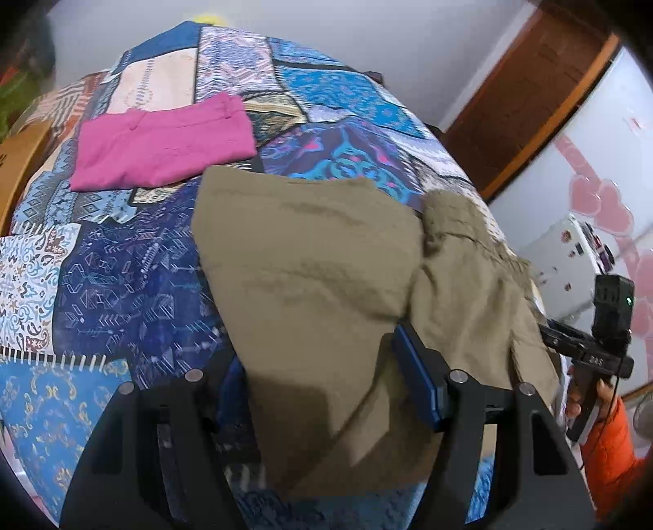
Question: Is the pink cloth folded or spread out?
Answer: Folded into a compact bundle

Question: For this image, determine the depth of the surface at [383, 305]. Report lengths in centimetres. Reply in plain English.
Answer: The surface at [383, 305] sits about 12.4 centimetres away.

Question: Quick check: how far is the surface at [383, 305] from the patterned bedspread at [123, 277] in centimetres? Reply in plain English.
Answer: About 19.3 centimetres apart.

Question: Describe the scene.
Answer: A large olive-brown garment lies partly bunched on a colorful patchwork-patterned cover, with a folded pink cloth behind it. Black gripper jaws with blue pads reach in from the bottom. On the right, a hand in an orange-red sleeve holds another black device, near a white surface with pink hearts and a brown door.

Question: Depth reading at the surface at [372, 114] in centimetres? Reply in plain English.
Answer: 39.6 centimetres from the camera.

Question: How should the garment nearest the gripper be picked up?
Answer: Pinch the fabric gently and lift

